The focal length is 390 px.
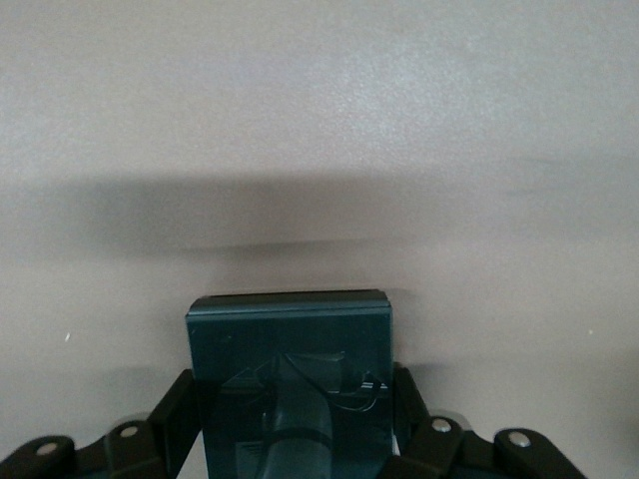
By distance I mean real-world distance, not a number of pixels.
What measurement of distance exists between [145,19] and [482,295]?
150 mm

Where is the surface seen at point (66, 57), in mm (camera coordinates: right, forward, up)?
(-85, 127, 61)

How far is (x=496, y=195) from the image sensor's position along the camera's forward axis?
0.13 m

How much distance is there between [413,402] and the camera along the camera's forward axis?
0.12 metres

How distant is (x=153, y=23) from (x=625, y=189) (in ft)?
0.56

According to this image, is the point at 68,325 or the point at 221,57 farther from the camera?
the point at 68,325

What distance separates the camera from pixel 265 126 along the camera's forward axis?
0.13m

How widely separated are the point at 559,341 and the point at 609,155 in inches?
2.74

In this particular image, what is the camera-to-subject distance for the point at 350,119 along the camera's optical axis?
0.426 ft

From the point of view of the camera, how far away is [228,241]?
13.9 cm

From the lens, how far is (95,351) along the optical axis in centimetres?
14.9

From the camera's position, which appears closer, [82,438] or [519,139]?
[519,139]

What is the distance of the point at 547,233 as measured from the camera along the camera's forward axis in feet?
0.45

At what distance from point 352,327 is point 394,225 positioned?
39 mm

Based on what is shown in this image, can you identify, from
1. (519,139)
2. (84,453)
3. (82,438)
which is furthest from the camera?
(82,438)

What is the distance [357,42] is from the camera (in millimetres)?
125

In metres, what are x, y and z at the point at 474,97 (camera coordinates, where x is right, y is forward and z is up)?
(0.051, 0.128, 0.048)

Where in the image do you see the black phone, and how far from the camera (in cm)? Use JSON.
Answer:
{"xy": [289, 360], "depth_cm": 13.3}
